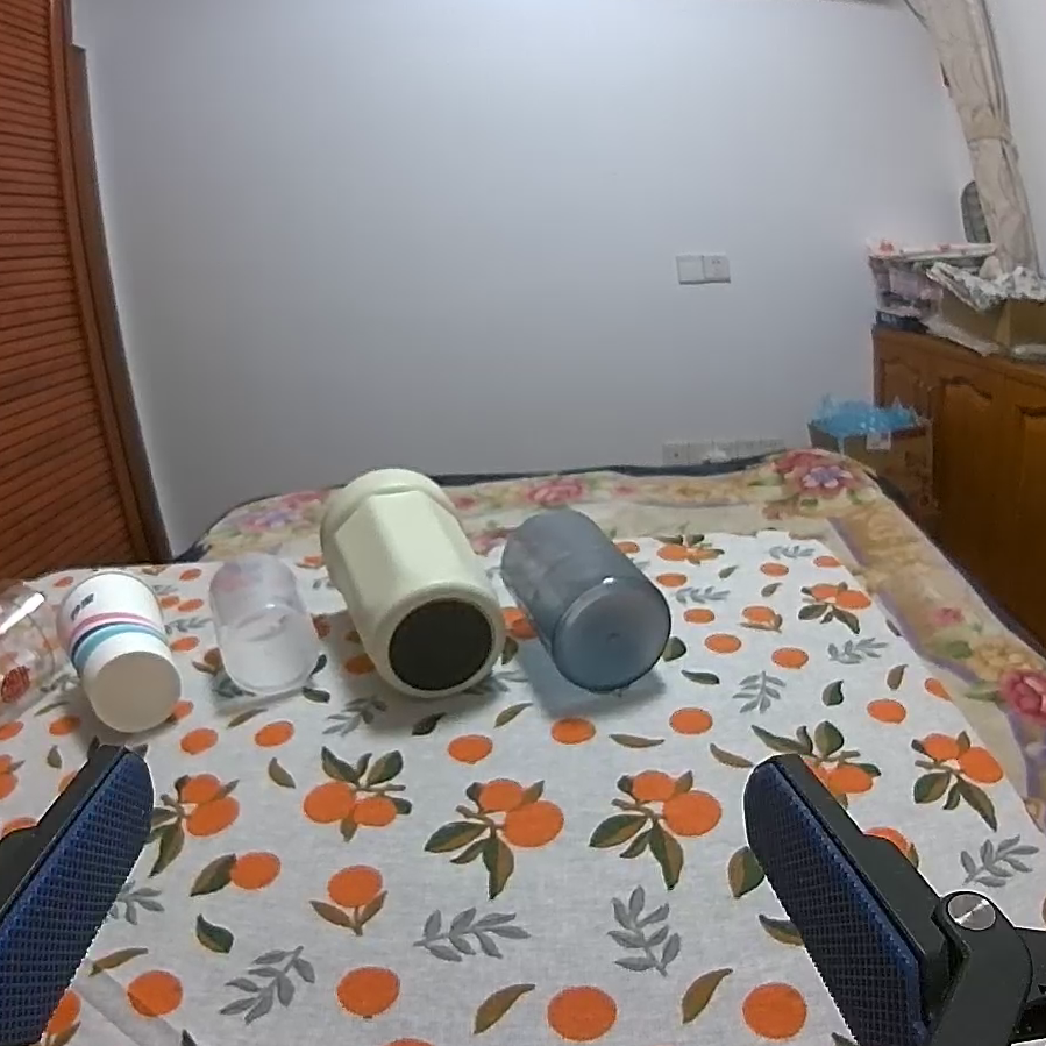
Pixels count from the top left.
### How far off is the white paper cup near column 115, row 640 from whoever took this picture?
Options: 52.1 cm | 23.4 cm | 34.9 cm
34.9 cm

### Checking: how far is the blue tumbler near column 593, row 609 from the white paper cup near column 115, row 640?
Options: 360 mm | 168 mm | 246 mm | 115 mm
246 mm

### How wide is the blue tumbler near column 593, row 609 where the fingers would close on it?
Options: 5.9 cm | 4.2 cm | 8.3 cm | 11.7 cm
5.9 cm

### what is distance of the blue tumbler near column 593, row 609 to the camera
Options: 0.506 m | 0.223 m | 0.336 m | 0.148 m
0.336 m

